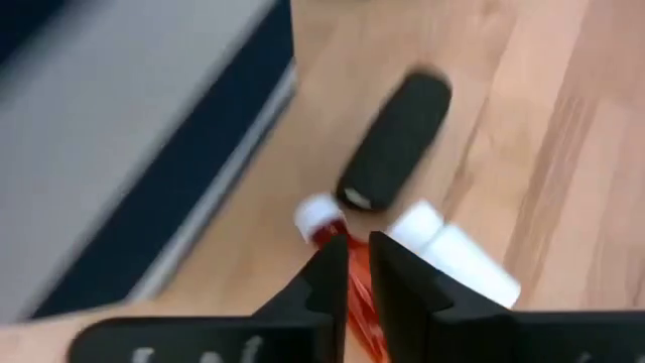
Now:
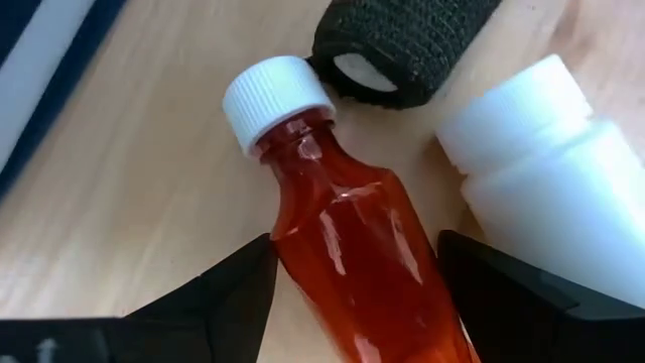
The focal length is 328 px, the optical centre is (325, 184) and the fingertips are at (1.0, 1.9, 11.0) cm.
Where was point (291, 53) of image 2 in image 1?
[326, 190]
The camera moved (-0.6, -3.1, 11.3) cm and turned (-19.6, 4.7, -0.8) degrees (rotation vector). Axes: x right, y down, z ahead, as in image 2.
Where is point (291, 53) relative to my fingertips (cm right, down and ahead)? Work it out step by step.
In image 1: (326, 190)
Lens distortion: small, but the shift is too small to rely on once the turn is undone
Depth by eye ≈ 11.6 cm
Right of the camera = (x − centre x) × depth / focal length = (291 − 325) × 11.6 / 328 = -1.2 cm
Down from the camera = (y − centre y) × depth / focal length = (53 − 184) × 11.6 / 328 = -4.6 cm
From the fingertips = (right, down, depth) − fingertips = (-1.2, -4.6, 11.6) − (1.0, 1.9, 11.0) = (-2.2, -6.5, 0.6) cm
Would closing now pinch that exact spot? no
